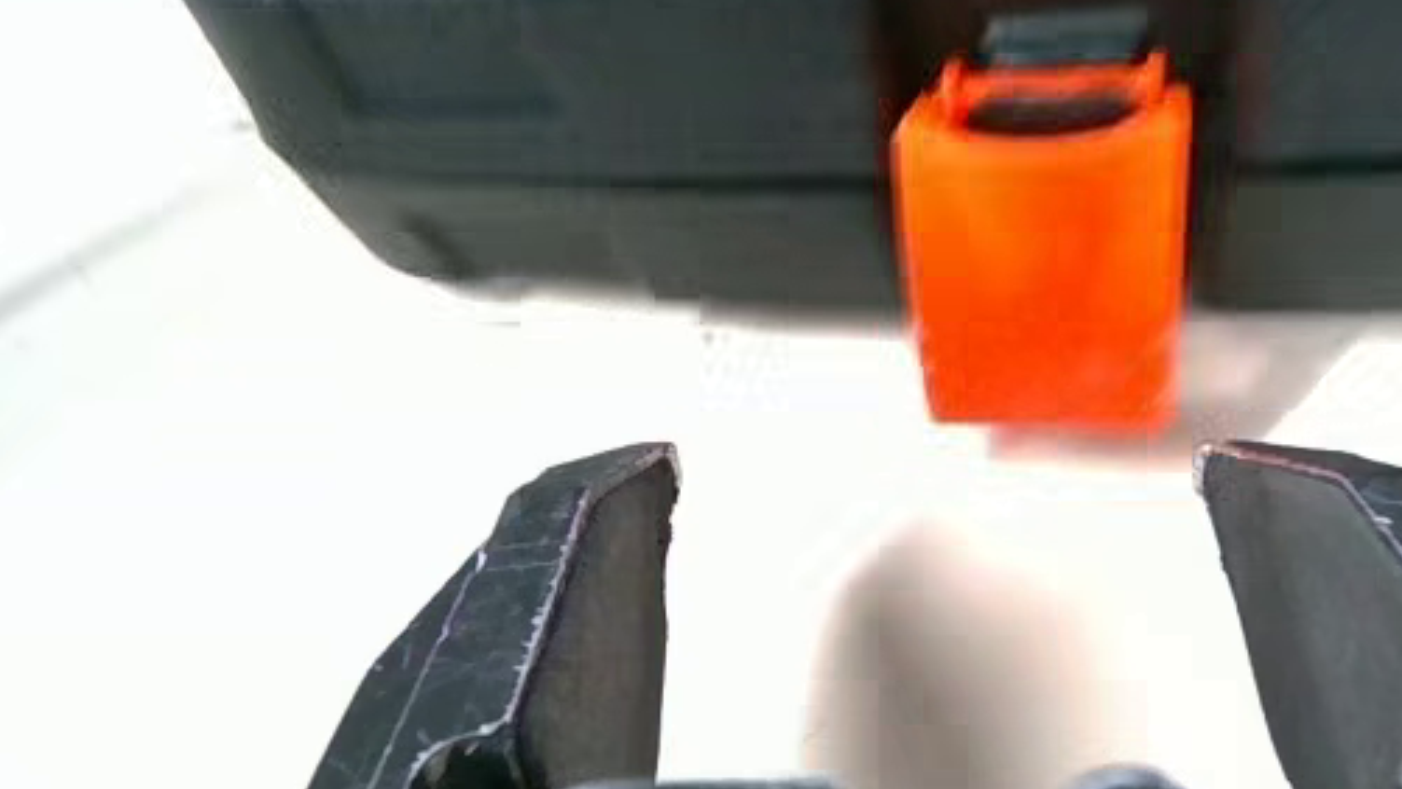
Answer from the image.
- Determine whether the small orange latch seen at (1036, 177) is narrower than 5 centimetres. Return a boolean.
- true
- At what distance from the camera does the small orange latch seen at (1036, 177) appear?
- Looks like 9.7 centimetres.
